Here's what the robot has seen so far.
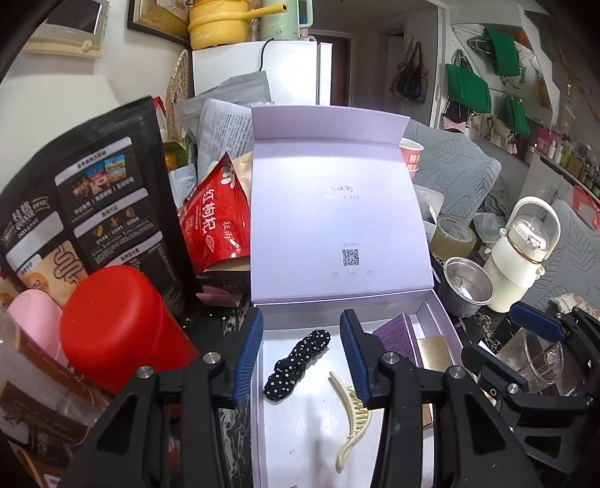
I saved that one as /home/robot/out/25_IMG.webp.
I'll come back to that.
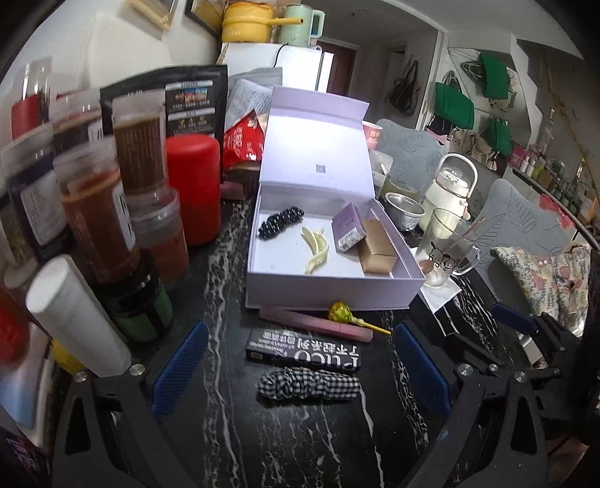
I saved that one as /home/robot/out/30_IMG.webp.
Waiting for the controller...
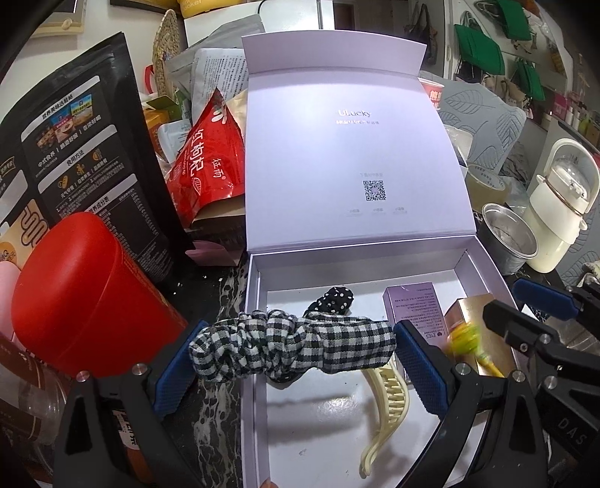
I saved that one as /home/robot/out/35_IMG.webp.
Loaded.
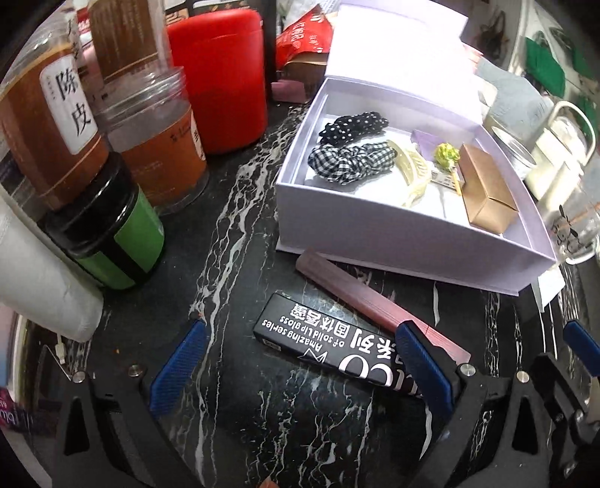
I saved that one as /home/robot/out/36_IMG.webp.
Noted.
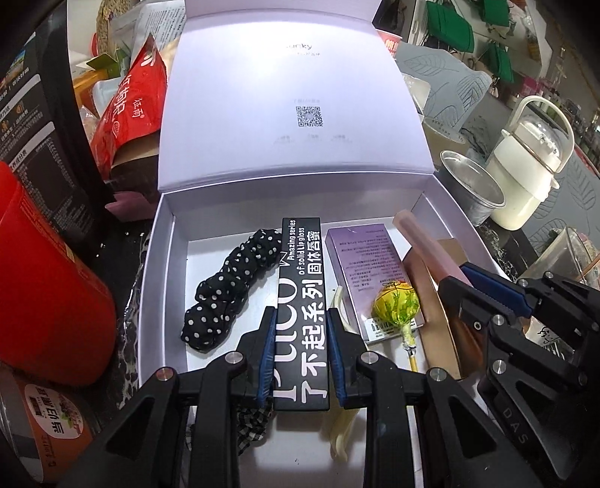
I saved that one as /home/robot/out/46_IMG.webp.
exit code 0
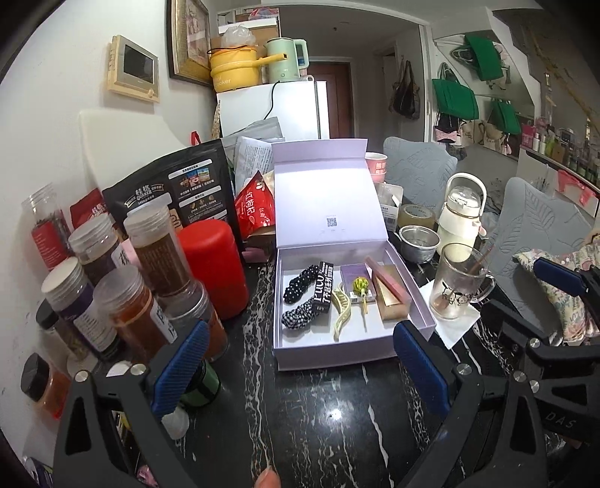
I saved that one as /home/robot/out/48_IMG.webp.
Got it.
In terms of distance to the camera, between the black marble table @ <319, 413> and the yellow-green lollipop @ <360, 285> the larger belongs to the yellow-green lollipop.
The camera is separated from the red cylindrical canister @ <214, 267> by 31.6 cm.
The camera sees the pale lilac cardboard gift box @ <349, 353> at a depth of 27.4 cm.
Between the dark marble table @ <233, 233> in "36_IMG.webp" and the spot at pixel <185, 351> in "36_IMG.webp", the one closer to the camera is the spot at pixel <185, 351> in "36_IMG.webp".
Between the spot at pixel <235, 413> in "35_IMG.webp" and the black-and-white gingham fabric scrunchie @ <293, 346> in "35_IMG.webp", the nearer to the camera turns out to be the black-and-white gingham fabric scrunchie @ <293, 346> in "35_IMG.webp".
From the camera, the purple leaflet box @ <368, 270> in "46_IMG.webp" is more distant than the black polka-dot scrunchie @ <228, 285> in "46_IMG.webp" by 2.1 cm.
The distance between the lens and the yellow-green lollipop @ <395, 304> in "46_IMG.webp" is 12.0 cm.
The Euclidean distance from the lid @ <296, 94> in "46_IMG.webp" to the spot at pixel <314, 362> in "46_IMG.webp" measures 17.8 cm.
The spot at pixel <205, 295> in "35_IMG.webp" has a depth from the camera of 23.0 cm.
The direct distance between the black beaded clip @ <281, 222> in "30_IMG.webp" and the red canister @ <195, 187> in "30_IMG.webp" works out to 15.2 cm.
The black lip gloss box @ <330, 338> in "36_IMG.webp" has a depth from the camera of 11.0 cm.
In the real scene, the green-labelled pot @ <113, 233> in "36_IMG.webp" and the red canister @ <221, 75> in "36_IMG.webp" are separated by 15.4 cm, point to point.
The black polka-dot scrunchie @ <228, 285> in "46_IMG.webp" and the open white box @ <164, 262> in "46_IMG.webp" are 4.4 cm apart.
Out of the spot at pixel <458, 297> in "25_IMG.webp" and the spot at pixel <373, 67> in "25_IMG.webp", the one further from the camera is the spot at pixel <373, 67> in "25_IMG.webp".
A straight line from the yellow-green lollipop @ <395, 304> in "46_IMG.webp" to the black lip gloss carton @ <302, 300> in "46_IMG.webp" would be 5.4 cm long.
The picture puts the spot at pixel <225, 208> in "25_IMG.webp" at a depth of 26.9 cm.
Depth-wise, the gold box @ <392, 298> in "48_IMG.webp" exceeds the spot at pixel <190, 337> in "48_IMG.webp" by 24.0 cm.
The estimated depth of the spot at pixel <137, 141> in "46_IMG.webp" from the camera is 13.3 cm.
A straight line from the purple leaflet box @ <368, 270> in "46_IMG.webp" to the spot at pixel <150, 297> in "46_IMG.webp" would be 13.8 cm long.
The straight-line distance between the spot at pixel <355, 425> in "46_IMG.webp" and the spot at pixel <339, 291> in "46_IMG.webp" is 9.0 cm.
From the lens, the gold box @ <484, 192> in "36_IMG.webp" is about 14.9 cm away.
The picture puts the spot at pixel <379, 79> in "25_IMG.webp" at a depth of 210.0 cm.
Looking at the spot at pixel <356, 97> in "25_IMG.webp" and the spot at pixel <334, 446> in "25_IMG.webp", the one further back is the spot at pixel <356, 97> in "25_IMG.webp".
